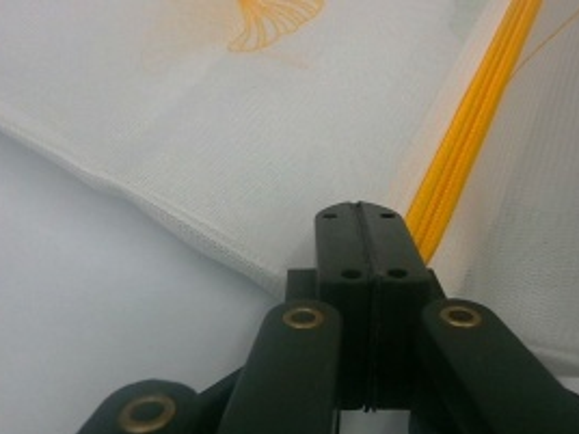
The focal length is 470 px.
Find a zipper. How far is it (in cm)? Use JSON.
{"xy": [472, 119], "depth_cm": 13.4}
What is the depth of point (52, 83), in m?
0.142
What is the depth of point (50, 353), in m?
0.106
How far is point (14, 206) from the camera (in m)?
0.124
